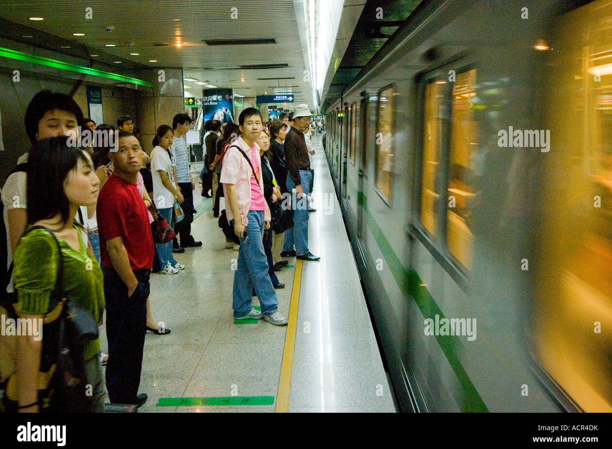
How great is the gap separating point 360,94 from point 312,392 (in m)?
4.66

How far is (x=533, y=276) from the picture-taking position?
5.62 ft

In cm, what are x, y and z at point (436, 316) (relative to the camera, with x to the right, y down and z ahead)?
(71, 50, 288)

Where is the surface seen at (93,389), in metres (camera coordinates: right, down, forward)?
(-0.76, 0.59, 1.90)

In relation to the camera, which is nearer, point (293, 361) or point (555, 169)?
point (555, 169)

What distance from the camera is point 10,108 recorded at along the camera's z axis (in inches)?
379

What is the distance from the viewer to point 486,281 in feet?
6.88

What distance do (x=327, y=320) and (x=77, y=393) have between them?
345 cm

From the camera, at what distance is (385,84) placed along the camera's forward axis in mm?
4776

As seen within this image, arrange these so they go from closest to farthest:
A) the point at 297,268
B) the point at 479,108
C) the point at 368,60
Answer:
1. the point at 479,108
2. the point at 297,268
3. the point at 368,60

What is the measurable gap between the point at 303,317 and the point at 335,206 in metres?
7.68

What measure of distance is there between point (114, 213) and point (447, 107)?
6.47 feet

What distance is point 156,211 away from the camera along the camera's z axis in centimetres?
425

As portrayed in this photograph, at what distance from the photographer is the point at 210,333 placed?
15.7 ft

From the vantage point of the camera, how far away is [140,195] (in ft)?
11.1

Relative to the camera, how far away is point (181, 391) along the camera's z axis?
147 inches

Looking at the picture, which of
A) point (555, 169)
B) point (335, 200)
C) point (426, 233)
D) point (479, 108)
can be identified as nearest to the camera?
point (555, 169)

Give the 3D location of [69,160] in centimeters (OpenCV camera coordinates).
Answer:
(-82, -22, 185)

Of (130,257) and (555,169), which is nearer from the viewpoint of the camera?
(555,169)

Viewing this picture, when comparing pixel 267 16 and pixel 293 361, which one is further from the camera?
pixel 267 16

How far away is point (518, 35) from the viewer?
183 cm

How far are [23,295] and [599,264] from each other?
171 centimetres

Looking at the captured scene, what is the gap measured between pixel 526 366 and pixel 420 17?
7.97ft
